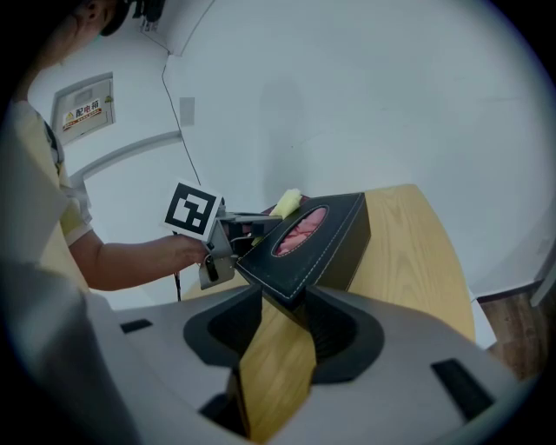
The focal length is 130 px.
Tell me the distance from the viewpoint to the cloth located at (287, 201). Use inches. 9.9 inches.
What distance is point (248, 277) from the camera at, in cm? Around 15.2 centimeters.
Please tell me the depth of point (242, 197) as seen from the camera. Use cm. Roughly 75.9 centimeters.
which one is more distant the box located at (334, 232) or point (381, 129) Point (381, 129) is further.
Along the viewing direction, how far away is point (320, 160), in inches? Somewhere near 17.3 inches.
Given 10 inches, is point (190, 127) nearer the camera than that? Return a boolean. false
